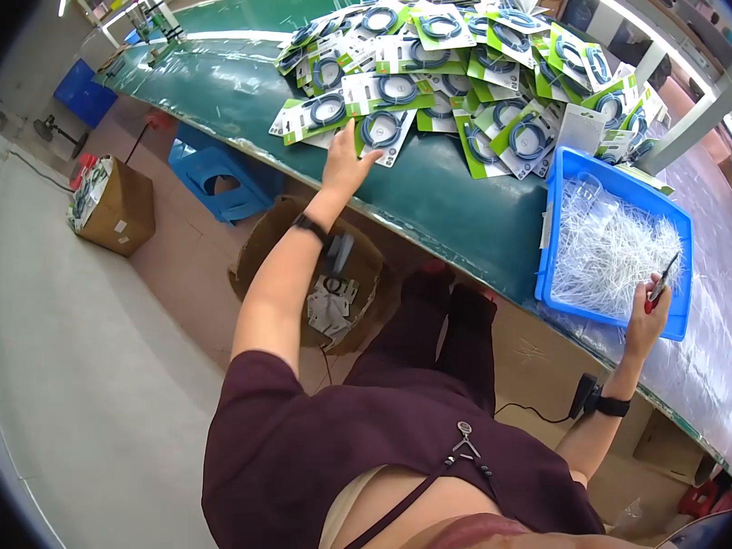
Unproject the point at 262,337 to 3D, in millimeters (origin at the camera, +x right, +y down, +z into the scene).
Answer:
(-122, 74, 309)

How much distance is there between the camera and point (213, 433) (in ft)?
0.617

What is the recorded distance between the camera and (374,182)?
513 mm

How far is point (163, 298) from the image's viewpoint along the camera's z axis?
1.278 meters

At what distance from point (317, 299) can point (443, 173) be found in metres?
0.797

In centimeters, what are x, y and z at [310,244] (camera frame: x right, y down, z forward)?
(-8.1, -4.4, 40.1)

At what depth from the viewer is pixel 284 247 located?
377 millimetres

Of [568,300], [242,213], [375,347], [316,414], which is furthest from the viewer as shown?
[242,213]

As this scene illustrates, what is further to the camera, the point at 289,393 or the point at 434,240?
the point at 434,240

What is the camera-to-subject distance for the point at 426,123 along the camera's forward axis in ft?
1.657

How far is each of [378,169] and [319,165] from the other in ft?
0.395

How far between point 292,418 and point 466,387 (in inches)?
16.90

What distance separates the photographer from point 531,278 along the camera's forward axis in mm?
437

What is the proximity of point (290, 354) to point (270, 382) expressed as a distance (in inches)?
4.24

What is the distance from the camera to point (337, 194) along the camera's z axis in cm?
41.7

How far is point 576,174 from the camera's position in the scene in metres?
0.407

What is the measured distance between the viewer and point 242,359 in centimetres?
26.6

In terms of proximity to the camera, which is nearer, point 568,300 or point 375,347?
point 568,300

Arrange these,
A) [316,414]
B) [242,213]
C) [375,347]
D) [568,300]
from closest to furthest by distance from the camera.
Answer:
[316,414] < [568,300] < [375,347] < [242,213]

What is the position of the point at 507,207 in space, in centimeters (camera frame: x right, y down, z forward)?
(26.5, -12.6, 47.0)

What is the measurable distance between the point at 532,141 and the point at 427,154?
22.2 cm

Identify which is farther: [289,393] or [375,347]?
[375,347]

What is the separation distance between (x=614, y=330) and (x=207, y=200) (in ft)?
4.885
